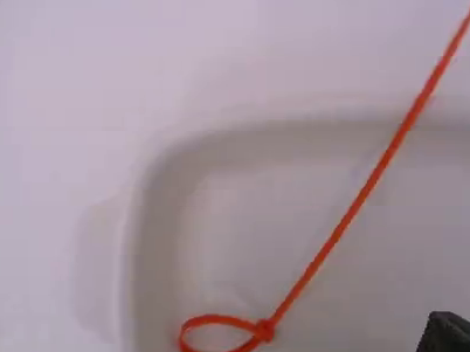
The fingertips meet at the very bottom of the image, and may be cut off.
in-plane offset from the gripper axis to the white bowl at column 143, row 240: 2.8 cm to the left, 4.8 cm down
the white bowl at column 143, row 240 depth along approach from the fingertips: 10.8 cm
